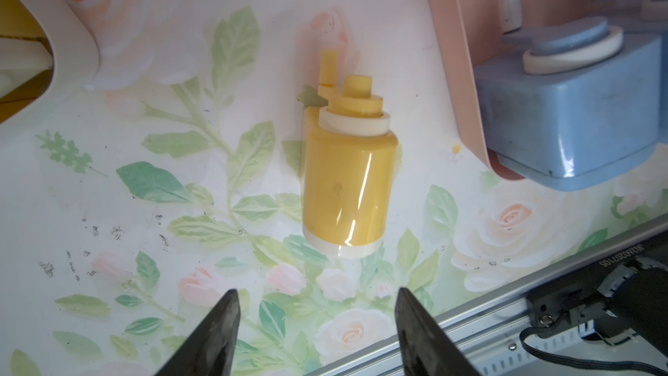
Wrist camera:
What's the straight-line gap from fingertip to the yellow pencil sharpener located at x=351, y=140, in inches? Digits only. 2.6
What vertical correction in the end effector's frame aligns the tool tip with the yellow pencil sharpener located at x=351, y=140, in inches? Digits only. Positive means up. 1.7
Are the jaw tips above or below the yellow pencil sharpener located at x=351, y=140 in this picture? below
